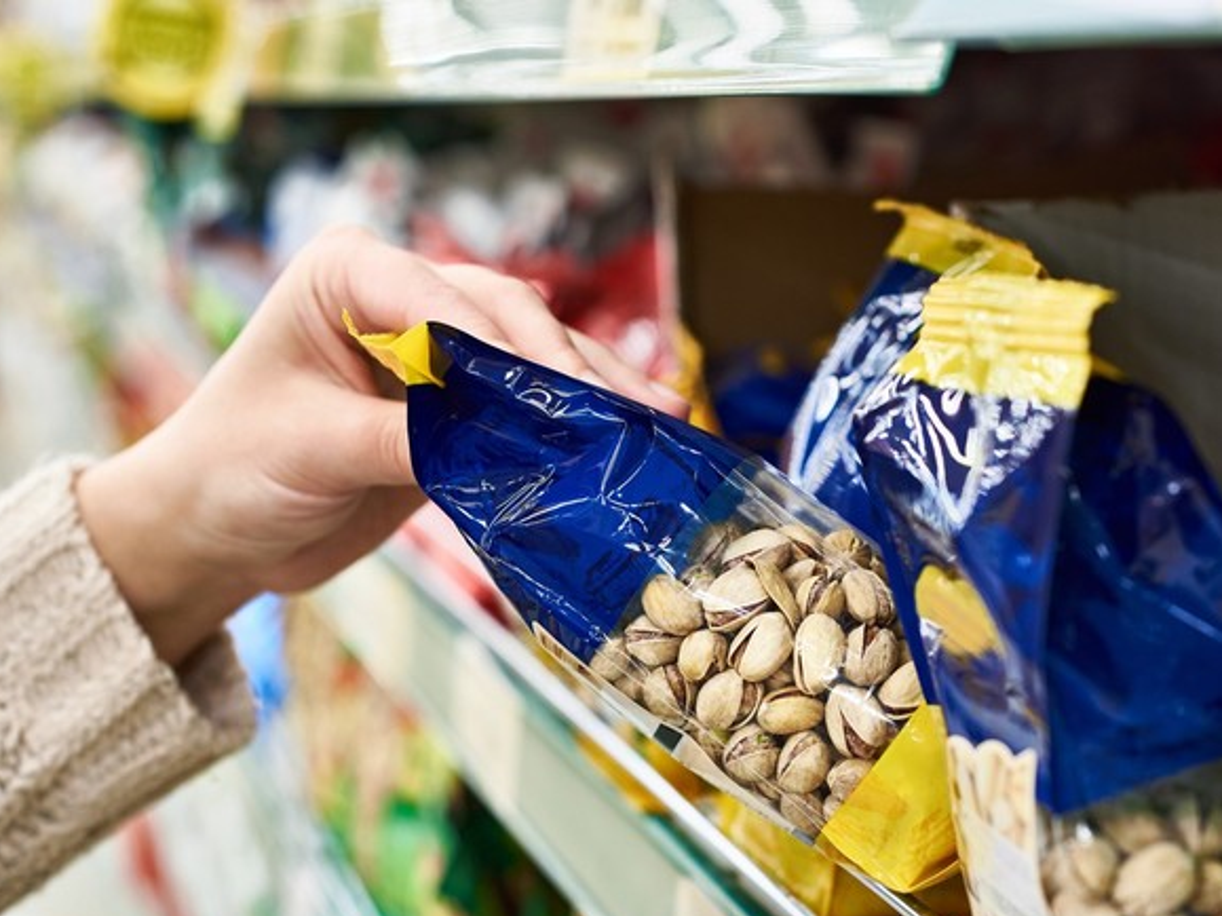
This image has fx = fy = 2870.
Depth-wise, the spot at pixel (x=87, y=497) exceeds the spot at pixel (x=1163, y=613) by 15 inches.
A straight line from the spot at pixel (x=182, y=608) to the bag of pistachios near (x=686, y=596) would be 14 inches long.
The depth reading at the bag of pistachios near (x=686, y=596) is 29 inches.
